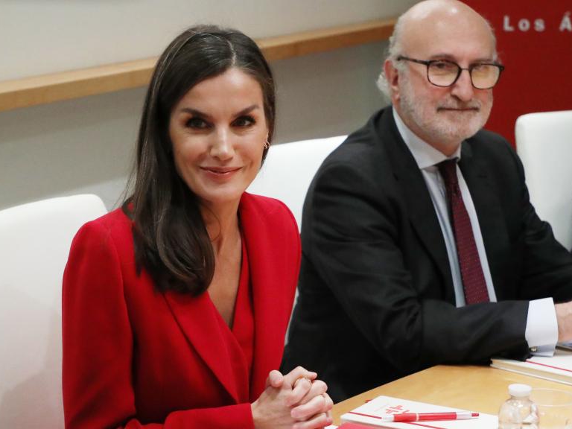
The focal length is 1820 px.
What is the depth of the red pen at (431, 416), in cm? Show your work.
Edge pixels: (383, 418), (479, 415)
True size across the line of sight ≈ 12.8 cm
Size in the image = √((479 - 383)² + (418 - 415)²) = 96 px
Distance from the camera = focal length · true size / size in the image = 1820 · 12.8 / 96 = 242.7 cm
